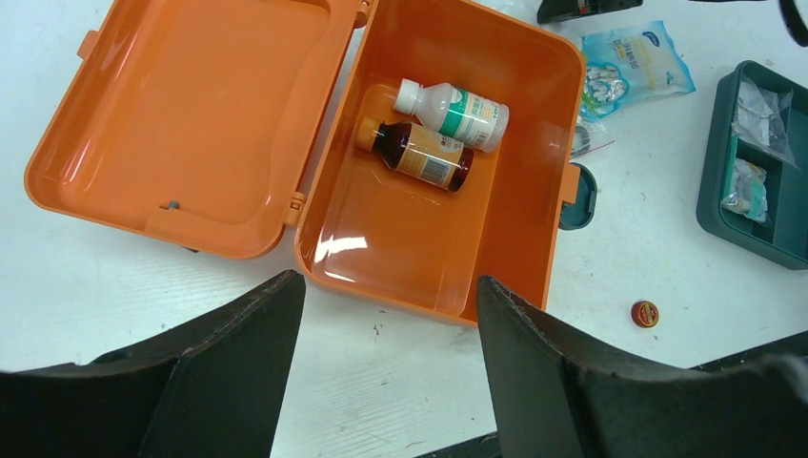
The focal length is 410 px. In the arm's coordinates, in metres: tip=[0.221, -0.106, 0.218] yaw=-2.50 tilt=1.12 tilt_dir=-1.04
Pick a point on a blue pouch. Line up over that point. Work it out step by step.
Blue pouch: at (637, 71)
Where the gripper would land: (341, 306)
Offset right in the picture ≈ 0.304 m
Offset up in the picture ≈ 0.253 m
Picture right, in the arm's axes = (cos(yaw), sin(yaw)) = (cos(-2.50), sin(-2.50)) = (-0.801, -0.598)
Picture up, in the arm's axes = (-sin(yaw), cos(yaw)) = (0.598, -0.801)
Move = offset right × picture right + offset up × picture up = 0.304 × (-0.801, -0.598) + 0.253 × (0.598, -0.801) = (-0.092, -0.384) m
Goal = tip + move = (0.221, -0.106) + (-0.092, -0.384) = (0.129, -0.490) m
Distance to move = √((-0.092)² + (-0.384)²) = 0.395 m
Lined up to begin with (within 0.02 m)? 0.395 ≥ 0.02, so no
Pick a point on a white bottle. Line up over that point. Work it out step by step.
White bottle: at (453, 112)
Where the gripper would land: (341, 306)
Offset right in the picture ≈ 0.085 m
Offset up in the picture ≈ 0.165 m
Picture right, in the arm's axes = (cos(yaw), sin(yaw)) = (cos(-2.50), sin(-2.50)) = (-0.801, -0.598)
Picture up, in the arm's axes = (-sin(yaw), cos(yaw)) = (0.598, -0.801)
Move = offset right × picture right + offset up × picture up = 0.085 × (-0.801, -0.598) + 0.165 × (0.598, -0.801) = (0.031, -0.183) m
Goal = tip + move = (0.221, -0.106) + (0.031, -0.183) = (0.252, -0.289) m
Distance to move = √(0.031² + (-0.183)²) = 0.186 m
Lined up to begin with (within 0.02 m)? 0.186 ≥ 0.02, so no
